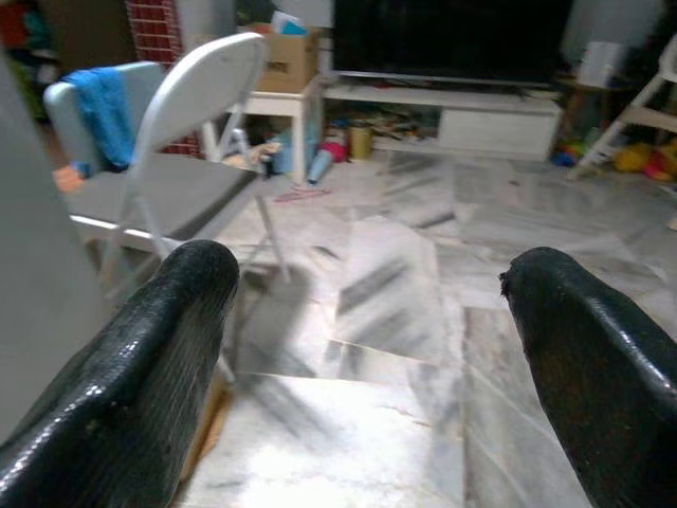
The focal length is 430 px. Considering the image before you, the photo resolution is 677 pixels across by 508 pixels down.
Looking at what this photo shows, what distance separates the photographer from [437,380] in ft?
3.376

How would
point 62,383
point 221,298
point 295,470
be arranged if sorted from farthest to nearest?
point 295,470 → point 221,298 → point 62,383

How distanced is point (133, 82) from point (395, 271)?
35.11 inches

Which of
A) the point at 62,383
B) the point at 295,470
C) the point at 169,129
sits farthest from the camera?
the point at 295,470

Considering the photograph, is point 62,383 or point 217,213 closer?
point 62,383

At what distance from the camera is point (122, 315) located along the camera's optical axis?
6.7 cm

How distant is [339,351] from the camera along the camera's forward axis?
1.090m

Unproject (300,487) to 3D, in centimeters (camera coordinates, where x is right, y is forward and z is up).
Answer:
(-7.3, 82.5, -46.4)

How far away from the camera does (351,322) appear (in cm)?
117.2

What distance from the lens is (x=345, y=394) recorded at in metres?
0.991

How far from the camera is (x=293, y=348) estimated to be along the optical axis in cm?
109.3

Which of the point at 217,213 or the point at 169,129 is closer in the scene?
the point at 169,129

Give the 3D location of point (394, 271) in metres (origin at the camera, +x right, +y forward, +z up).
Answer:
(0.175, 1.355, -0.074)

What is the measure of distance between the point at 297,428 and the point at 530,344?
0.917 metres

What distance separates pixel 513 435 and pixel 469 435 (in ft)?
0.323

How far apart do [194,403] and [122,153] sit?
1.090 metres

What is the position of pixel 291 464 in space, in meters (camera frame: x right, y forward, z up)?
(-0.095, 0.859, -0.436)

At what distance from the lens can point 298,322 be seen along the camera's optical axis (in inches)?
46.00

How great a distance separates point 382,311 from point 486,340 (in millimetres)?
286

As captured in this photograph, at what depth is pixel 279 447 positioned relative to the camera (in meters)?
0.885

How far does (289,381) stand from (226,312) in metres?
0.964

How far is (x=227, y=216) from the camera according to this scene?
94.3cm

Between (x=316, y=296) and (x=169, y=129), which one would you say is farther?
(x=316, y=296)
